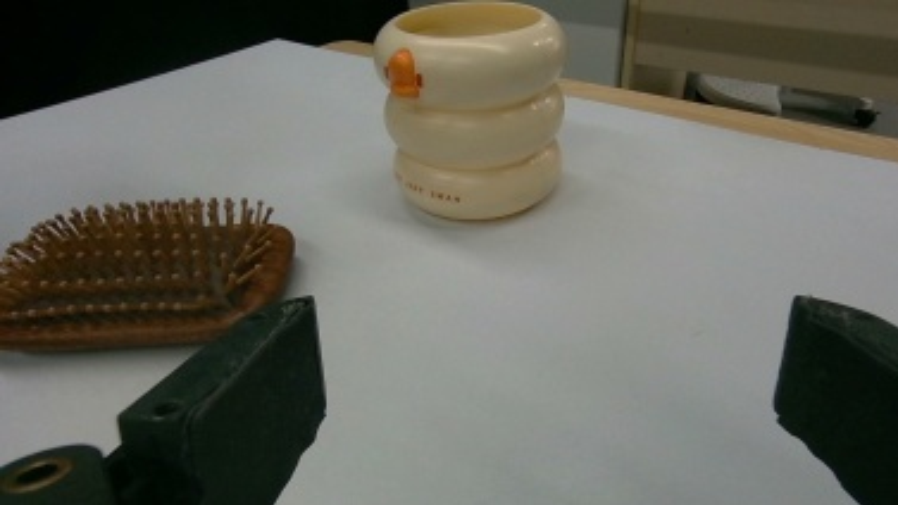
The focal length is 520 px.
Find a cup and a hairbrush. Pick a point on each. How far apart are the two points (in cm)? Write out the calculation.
Cup: pixel (468, 53), depth ≈ 24.3 cm
Hairbrush: pixel (127, 275), depth ≈ 22.9 cm
Gap in the image plane ≈ 18.4 cm
Depth gap = 24.3 - 22.9 = 1.4 cm
Total distance = sqrt(gap in the image plane^2 + depth gap^2) = sqrt(18.4^2 + 1.4^2) = 18.5 cm
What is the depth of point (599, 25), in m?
1.38
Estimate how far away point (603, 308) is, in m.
0.24
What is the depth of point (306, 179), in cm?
35.3
